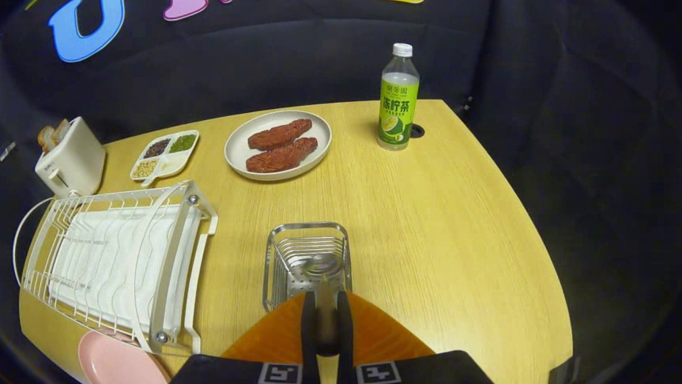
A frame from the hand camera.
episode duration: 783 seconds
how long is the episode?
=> 783 seconds
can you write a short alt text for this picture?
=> a gripper reaches over a wooden table set with food, a drink and some kitchen items.
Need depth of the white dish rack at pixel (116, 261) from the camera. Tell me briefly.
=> The white dish rack at pixel (116, 261) sits 11.0 in from the camera.
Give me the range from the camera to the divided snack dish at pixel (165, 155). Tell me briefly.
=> Looking through the camera, the divided snack dish at pixel (165, 155) is about 18.4 in away.
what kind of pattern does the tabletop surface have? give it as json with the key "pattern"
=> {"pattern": "light wood grain"}
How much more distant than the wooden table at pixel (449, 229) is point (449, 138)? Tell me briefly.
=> In this image, point (449, 138) is behind the wooden table at pixel (449, 229) by roughly 6.3 in.
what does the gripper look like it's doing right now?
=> it seems to be reaching for or handling something at the small metal basket.
